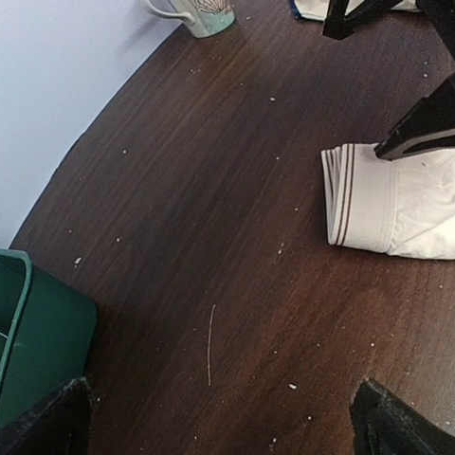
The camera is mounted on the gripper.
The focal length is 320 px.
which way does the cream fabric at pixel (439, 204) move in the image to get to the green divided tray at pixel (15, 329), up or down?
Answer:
down
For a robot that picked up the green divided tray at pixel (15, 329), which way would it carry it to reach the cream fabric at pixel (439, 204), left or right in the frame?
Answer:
right
